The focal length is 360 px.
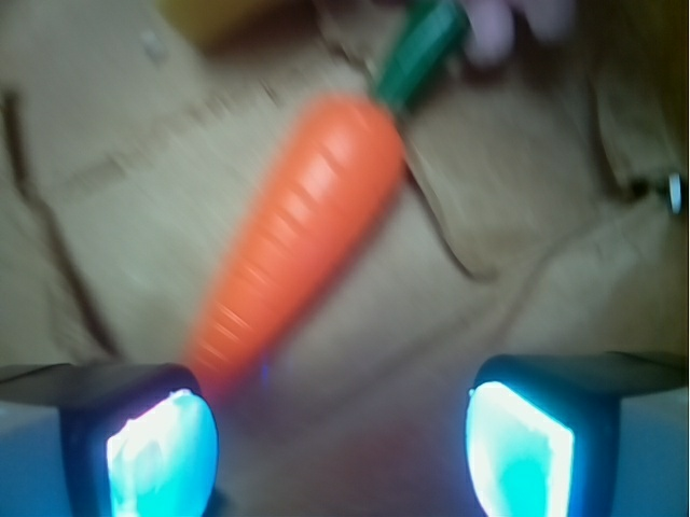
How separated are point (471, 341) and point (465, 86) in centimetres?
7.9

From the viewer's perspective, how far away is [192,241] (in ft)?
0.34

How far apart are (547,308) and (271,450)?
0.09 metres

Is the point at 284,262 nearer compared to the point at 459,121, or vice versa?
the point at 284,262

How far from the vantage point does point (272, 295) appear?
8.7 centimetres

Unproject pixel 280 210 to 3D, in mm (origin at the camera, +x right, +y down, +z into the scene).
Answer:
(-11, -13, 85)

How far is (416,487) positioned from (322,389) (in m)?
0.04

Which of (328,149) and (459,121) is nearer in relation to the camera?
(328,149)

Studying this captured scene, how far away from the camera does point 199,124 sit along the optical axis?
0.347 feet

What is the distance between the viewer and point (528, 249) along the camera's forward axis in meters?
0.11

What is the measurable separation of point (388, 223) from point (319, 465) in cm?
7.5

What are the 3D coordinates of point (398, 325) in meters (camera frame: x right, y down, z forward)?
(0.021, 0.019, 0.106)

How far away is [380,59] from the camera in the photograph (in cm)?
10.8

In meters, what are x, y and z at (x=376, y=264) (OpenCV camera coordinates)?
(0.015, 0.000, 0.108)

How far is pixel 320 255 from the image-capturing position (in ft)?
0.29

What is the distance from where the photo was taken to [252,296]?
8.6 centimetres

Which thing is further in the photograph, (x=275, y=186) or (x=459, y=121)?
(x=459, y=121)

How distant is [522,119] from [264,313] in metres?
0.10

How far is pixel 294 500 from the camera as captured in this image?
100 millimetres

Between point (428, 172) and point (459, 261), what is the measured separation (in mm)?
29

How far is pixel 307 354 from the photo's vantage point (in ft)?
0.34
